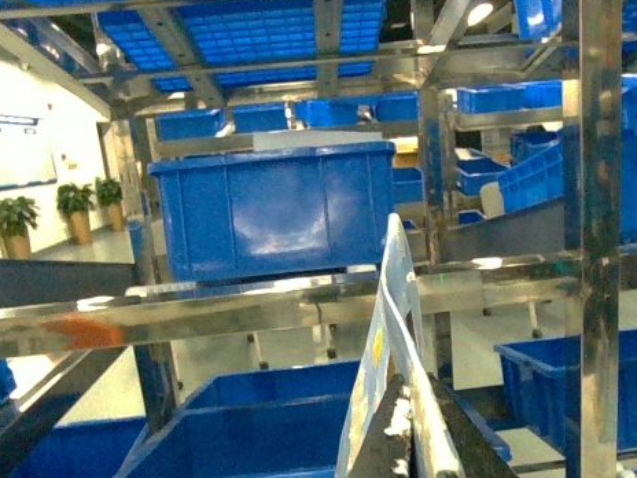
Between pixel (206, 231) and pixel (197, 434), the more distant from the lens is pixel (197, 434).
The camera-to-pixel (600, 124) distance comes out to 474 millimetres.
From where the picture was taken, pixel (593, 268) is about 493 millimetres away.
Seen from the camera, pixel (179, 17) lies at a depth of 805 millimetres.
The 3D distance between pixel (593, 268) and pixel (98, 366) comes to 866 millimetres.
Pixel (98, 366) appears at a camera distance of 1022 millimetres.
